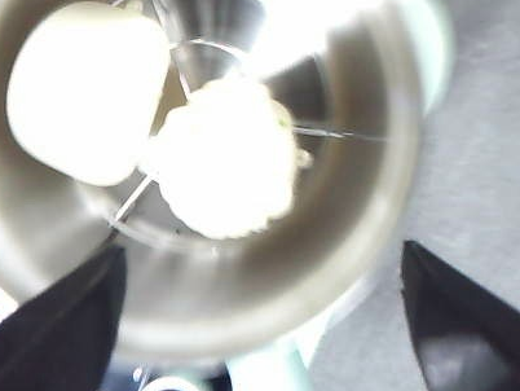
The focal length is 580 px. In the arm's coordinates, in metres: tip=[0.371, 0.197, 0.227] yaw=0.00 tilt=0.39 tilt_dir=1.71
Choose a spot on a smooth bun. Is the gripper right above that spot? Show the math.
Smooth bun: at (86, 91)
Spot straight below the gripper: (276, 211)
Gap right in the picture ≈ -0.061 m
Gap up in the picture ≈ 0.040 m
Picture right, in the arm's axes = (cos(yaw), sin(yaw)) = (cos(0.00), sin(0.00)) = (1.000, 0.000)
Picture up, in the arm's axes = (-sin(yaw), cos(yaw)) = (0.000, 1.000)
Move = gap right × picture right + gap up × picture up = -0.061 × (1.000, 0.000) + 0.040 × (0.000, 1.000) = (-0.061, 0.040) m
New position = tip + move = (0.371, 0.197) + (-0.061, 0.040) = (0.310, 0.237) m
Length of the move = √((-0.061)² + 0.040²) = 0.073 m
Lined up (within 0.02 m)? 0.073 ≥ 0.02, so no
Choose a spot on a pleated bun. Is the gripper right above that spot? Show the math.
Pleated bun: at (223, 154)
Spot straight below the gripper: (276, 211)
Gap right in the picture ≈ -0.018 m
Gap up in the picture ≈ 0.019 m
Picture right, in the arm's axes = (cos(yaw), sin(yaw)) = (cos(0.00), sin(0.00)) = (1.000, 0.000)
Picture up, in the arm's axes = (-sin(yaw), cos(yaw)) = (0.000, 1.000)
Move = gap right × picture right + gap up × picture up = -0.018 × (1.000, 0.000) + 0.019 × (0.000, 1.000) = (-0.018, 0.019) m
New position = tip + move = (0.371, 0.197) + (-0.018, 0.019) = (0.353, 0.216) m
Length of the move = √((-0.018)² + 0.019²) = 0.026 m
Lined up (within 0.02 m)? 0.026 ≥ 0.02, so no
